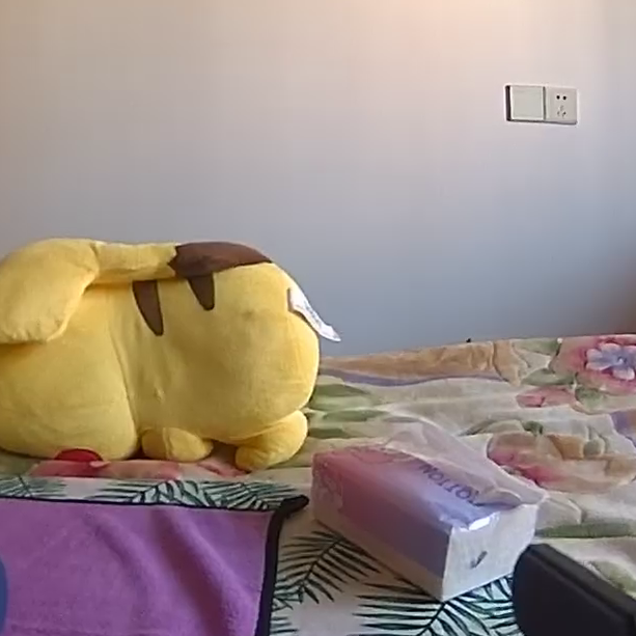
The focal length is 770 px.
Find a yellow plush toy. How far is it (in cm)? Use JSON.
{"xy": [89, 344], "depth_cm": 74.9}
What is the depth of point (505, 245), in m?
1.704
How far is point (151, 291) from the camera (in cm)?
77.8
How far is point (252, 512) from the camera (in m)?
0.600
